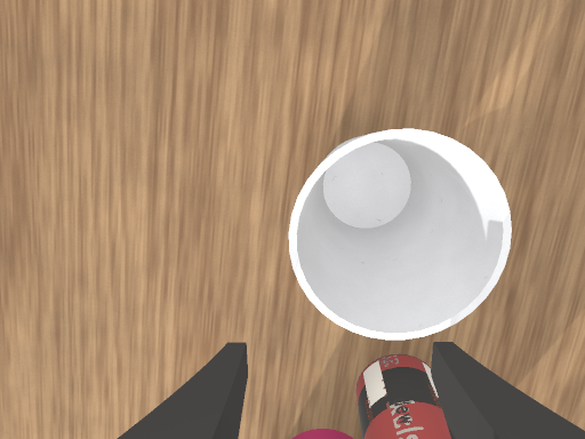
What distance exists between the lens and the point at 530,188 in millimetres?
275

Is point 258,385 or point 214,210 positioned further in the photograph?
point 258,385

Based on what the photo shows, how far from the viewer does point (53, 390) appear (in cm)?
32.3

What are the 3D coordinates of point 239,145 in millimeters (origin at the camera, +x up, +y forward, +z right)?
(42, 275, -31)

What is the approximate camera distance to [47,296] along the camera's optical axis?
305 mm

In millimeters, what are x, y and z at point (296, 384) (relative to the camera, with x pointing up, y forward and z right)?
(-109, 314, 3)

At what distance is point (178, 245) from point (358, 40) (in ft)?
0.517

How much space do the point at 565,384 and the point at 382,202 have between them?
0.172m

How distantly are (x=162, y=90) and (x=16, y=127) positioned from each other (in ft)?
0.294

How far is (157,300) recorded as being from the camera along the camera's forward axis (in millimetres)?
303

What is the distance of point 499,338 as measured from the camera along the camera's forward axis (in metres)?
0.300

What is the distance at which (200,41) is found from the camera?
0.262 metres

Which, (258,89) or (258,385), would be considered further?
(258,385)

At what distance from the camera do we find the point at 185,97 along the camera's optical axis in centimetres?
27.0

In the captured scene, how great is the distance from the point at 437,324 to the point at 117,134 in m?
0.203

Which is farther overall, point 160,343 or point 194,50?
point 160,343

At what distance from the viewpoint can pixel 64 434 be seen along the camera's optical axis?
0.332m

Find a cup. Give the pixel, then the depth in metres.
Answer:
(400,233), 0.259 metres
